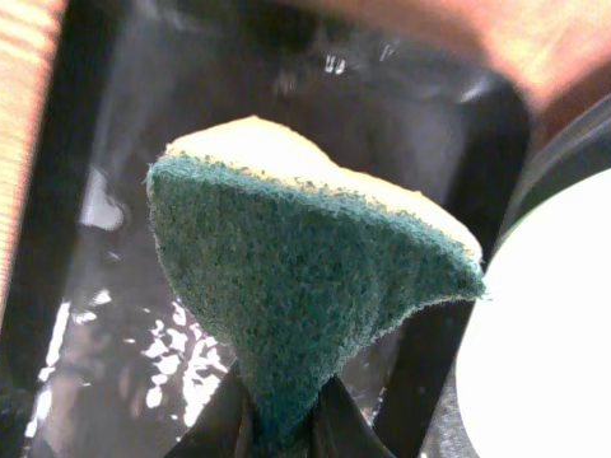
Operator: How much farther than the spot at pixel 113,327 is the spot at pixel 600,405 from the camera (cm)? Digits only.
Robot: 3.6
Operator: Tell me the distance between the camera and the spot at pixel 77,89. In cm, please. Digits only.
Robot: 17.5
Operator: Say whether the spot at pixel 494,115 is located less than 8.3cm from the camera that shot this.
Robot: Nope.
